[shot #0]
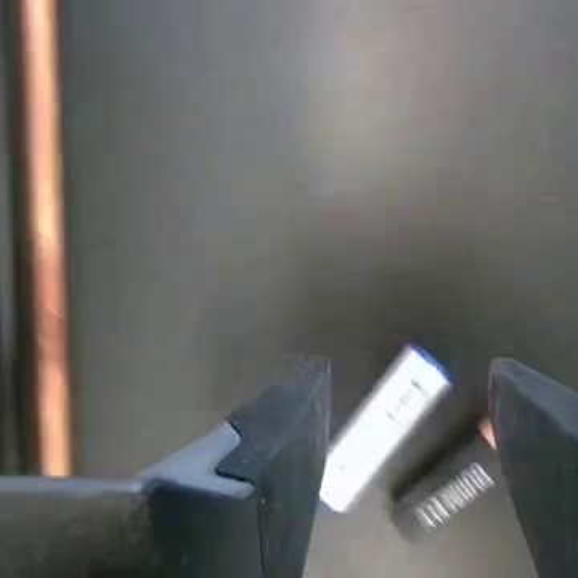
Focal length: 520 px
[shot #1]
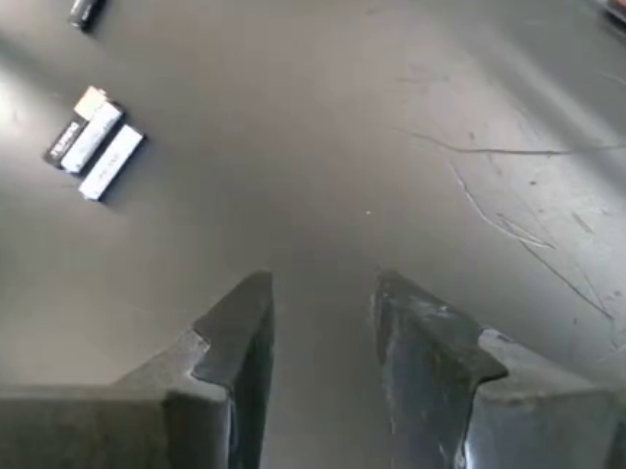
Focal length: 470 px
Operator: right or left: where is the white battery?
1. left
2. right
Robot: 1
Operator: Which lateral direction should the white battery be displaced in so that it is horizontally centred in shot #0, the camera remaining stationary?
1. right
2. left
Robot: 2
